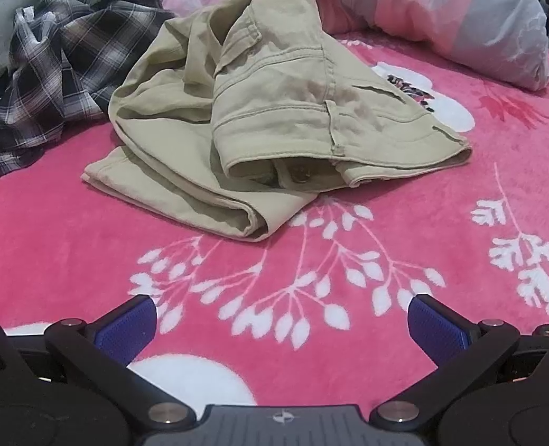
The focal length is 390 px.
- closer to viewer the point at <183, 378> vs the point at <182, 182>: The point at <183, 378>.
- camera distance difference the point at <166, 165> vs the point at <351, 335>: 93 mm.
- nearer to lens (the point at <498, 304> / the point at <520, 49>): The point at <498, 304>.
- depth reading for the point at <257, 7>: 307 mm.
